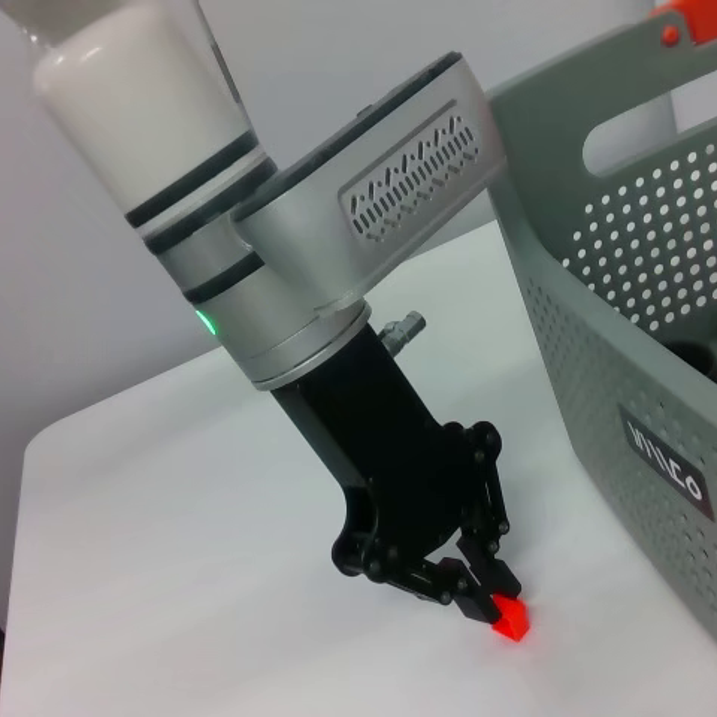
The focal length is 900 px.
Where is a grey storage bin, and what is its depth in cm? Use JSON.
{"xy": [631, 257], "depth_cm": 47.4}
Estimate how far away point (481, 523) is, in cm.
38.9
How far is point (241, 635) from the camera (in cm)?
46.7
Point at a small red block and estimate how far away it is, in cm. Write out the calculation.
Position in the image: (511, 626)
Edges: (510, 600), (512, 639)
Span in the image = √((512 - 510)² + (639 - 600)²) = 39 px
Real span ≈ 1.7 cm
Distance = focal length · real span / span in the image = 900 · 1.7 / 39 = 39.2 cm
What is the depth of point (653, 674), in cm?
36.9
